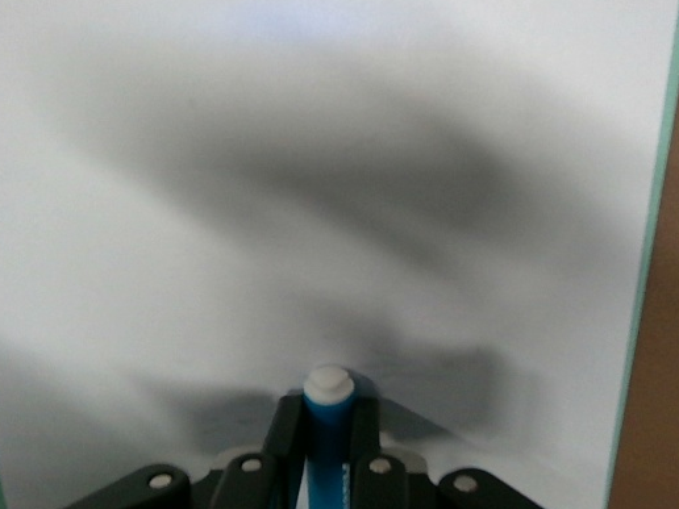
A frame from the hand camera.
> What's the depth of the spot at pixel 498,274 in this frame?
Depth: 5.7 inches.
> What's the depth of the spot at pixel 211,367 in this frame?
Depth: 6.5 inches.
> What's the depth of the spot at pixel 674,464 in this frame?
Depth: 6.3 inches.
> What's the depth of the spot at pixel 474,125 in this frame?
Depth: 5.3 inches.
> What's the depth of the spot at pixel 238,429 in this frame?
Depth: 6.7 inches.
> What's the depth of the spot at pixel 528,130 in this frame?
Depth: 5.2 inches.
